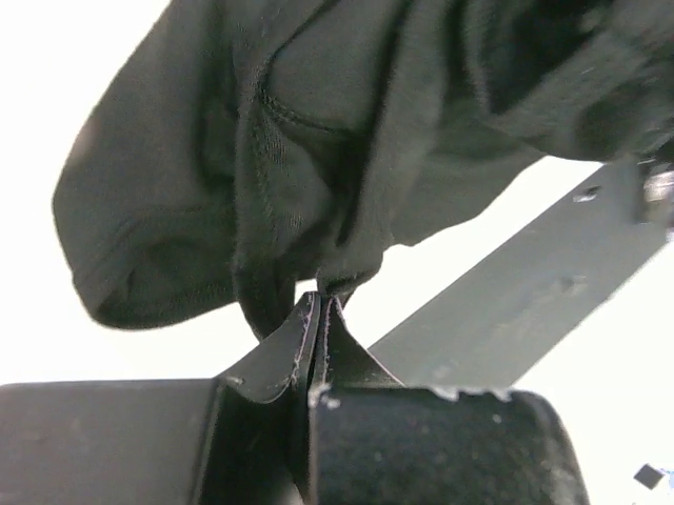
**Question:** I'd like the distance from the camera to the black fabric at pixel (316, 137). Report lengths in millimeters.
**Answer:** 136 mm.

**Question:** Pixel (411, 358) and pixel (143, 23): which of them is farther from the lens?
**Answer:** Pixel (411, 358).

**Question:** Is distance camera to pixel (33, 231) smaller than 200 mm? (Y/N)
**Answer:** Y.

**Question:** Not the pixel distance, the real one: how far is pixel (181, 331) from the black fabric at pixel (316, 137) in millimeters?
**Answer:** 108 mm.

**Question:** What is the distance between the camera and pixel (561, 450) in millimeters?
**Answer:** 30 mm.

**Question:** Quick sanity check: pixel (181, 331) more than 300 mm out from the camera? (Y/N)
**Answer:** N.

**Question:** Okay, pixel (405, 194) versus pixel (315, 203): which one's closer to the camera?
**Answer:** Pixel (315, 203).

